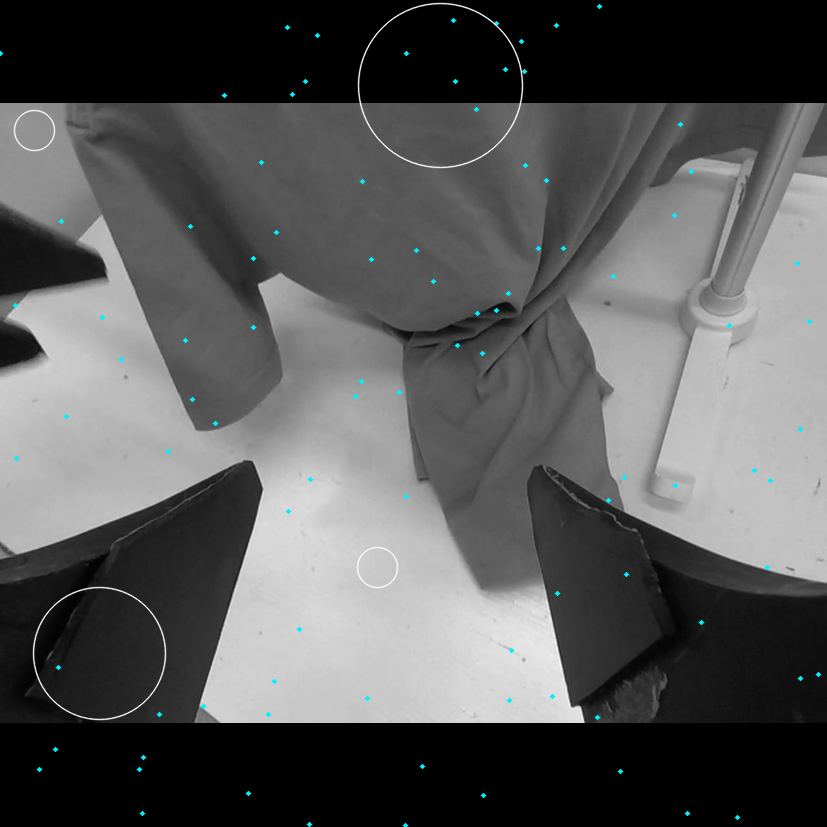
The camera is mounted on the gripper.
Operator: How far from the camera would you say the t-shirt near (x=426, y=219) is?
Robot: ~34.5cm
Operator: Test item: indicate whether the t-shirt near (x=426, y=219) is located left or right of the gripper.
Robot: right
